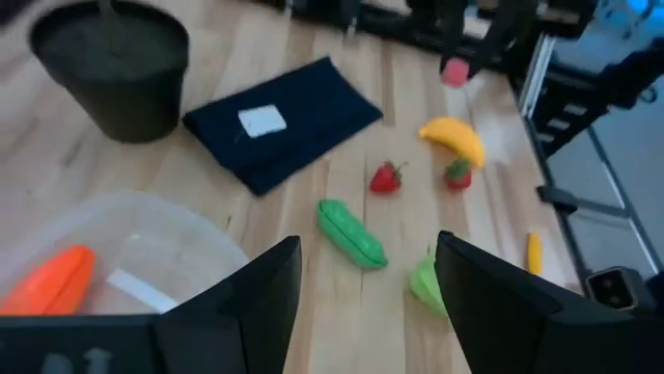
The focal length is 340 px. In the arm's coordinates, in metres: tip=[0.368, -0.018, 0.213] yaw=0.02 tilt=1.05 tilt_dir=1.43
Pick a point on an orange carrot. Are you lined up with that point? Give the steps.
Orange carrot: at (52, 283)
Spot straight below the gripper: (279, 373)
Gap right in the image ~ -0.167 m
Gap up in the image ~ 0.040 m
Image right, in the arm's axes = (cos(yaw), sin(yaw)) = (cos(0.02), sin(0.02)) = (1.000, 0.020)
Image up, in the arm's axes = (-sin(yaw), cos(yaw)) = (-0.020, 1.000)
Move = gap right * image right + gap up * image up = -0.167 * (1.000, 0.020) + 0.040 * (-0.020, 1.000) = (-0.168, 0.037) m
New position = tip + move = (0.368, -0.018) + (-0.168, 0.037) = (0.200, 0.019) m
Length of the move = sqrt((-0.168)**2 + 0.037**2) = 0.172 m
Lined up (within 0.02 m)? 0.172 >= 0.02, so no
